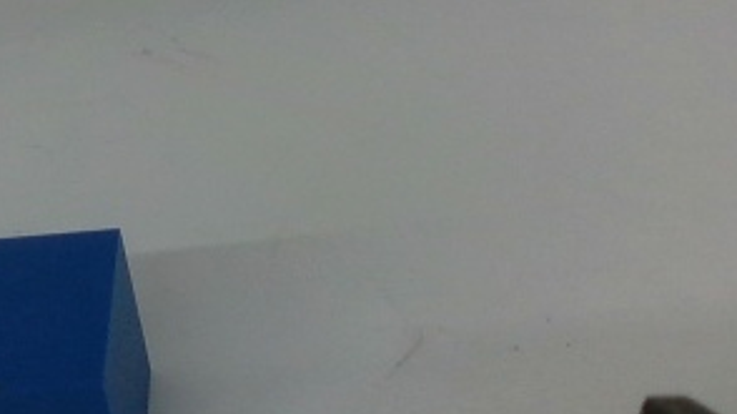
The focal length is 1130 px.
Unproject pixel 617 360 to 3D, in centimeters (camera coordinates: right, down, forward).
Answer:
(6.4, 4.0, 30.9)

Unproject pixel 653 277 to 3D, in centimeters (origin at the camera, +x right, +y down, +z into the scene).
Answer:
(7.9, 1.9, 33.3)

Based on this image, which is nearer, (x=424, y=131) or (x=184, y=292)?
(x=184, y=292)

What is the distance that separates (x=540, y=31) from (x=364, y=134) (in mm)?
88

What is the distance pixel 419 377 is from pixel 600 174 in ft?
0.336

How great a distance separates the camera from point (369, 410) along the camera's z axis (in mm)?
296

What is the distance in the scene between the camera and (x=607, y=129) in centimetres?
38.5

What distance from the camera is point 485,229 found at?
0.349 meters

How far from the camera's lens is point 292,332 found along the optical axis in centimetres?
31.7

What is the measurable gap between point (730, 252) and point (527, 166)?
6.6 cm

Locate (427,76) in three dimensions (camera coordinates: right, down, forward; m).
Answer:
(0.021, -0.047, 0.413)

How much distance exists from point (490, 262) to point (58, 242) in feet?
0.424

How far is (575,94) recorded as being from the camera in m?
0.402

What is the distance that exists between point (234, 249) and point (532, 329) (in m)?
0.091

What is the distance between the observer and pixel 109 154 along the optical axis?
38.2 cm

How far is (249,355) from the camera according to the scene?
0.310 m

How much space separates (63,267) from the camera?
0.863ft

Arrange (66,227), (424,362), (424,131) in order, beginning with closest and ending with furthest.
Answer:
(424,362), (66,227), (424,131)

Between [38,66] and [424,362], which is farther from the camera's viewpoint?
[38,66]

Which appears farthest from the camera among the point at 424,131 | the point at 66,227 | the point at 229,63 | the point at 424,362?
the point at 229,63

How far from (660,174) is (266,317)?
0.440 feet

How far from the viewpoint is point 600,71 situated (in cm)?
41.1
